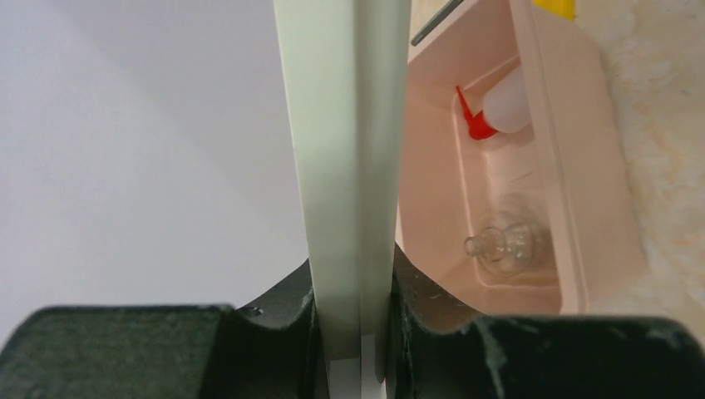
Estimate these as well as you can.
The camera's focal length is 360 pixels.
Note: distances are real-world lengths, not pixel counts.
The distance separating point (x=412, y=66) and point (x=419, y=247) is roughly 21.0cm.
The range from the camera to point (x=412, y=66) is 41.0cm.
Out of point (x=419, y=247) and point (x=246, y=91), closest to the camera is point (x=419, y=247).
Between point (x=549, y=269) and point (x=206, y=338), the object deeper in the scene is point (x=549, y=269).
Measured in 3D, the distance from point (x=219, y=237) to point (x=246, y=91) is 26.5cm.
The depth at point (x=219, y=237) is 61.2cm.
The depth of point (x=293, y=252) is 66.0cm.
